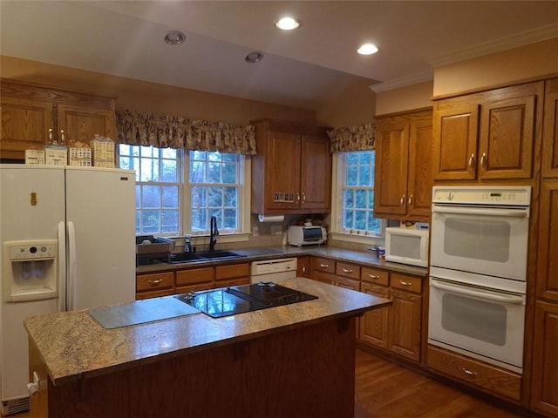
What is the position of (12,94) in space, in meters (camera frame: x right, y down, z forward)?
(-1.96, -0.84, 2.95)

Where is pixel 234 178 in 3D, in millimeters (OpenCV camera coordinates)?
(-502, -343, 4566)

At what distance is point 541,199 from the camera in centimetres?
257

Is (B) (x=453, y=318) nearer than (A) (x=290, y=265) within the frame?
Yes

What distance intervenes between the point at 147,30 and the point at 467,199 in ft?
9.16

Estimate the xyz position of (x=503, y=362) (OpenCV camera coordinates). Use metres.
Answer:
(1.55, 1.06, 2.76)

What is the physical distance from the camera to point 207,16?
2.34 m

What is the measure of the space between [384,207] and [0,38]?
3.47 m

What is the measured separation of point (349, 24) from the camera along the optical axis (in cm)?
246

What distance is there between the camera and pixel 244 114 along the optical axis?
4516mm

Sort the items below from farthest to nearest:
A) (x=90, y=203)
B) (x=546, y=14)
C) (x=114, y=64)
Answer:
(x=114, y=64), (x=90, y=203), (x=546, y=14)

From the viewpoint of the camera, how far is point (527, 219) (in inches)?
103

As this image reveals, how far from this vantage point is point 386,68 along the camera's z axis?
3.36m

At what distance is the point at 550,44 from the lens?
254 centimetres

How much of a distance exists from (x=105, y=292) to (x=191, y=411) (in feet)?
4.46

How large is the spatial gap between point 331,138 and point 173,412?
3.61 metres

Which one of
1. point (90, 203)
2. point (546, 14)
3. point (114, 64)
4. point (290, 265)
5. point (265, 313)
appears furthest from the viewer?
point (290, 265)

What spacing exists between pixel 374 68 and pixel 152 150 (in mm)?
2227

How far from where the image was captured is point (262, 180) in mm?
4375

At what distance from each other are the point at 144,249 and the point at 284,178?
1.75 m

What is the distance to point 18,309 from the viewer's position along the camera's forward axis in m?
2.57

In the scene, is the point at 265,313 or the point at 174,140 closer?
the point at 265,313
